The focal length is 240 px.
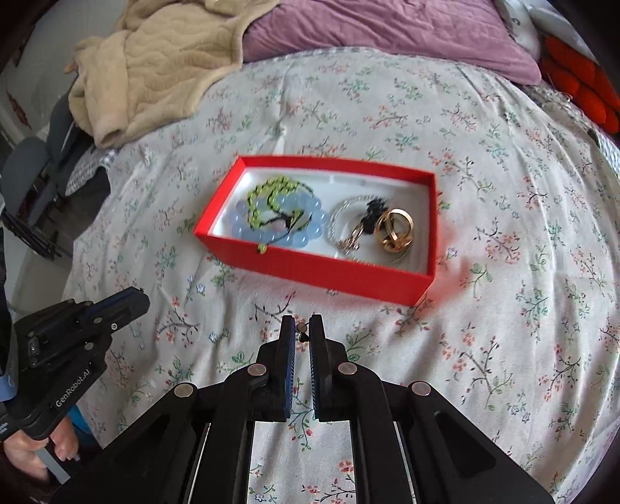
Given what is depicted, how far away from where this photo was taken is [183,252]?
23.9cm

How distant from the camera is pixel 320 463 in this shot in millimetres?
131

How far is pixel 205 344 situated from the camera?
194 mm

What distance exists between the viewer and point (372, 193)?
18.6 cm

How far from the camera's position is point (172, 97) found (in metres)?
0.39

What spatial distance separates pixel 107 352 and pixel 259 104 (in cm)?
42.6

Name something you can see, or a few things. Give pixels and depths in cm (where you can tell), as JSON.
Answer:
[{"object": "purple pillow", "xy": [387, 27]}, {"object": "black clip", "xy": [374, 205], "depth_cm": 16.8}, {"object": "blue bead bracelet", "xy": [248, 232]}, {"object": "silver chain", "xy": [339, 211]}, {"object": "open red box", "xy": [329, 273], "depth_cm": 16.2}, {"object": "green bead bracelet", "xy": [267, 193]}]

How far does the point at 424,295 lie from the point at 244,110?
0.37 meters

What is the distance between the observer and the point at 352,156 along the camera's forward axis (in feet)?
0.82

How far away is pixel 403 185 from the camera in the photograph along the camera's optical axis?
177 millimetres

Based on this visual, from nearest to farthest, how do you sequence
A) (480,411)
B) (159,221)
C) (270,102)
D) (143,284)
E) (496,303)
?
(480,411)
(496,303)
(143,284)
(159,221)
(270,102)

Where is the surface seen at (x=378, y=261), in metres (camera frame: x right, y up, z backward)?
(0.052, 0.001, -0.162)

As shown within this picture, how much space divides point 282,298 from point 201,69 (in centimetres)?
62.9

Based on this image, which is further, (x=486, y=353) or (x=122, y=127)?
(x=122, y=127)

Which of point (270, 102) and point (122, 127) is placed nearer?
point (270, 102)

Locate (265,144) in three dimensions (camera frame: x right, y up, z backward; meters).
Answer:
(-0.051, 0.158, -0.290)

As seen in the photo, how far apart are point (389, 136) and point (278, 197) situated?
0.18 m

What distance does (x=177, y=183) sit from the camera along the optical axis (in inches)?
12.03
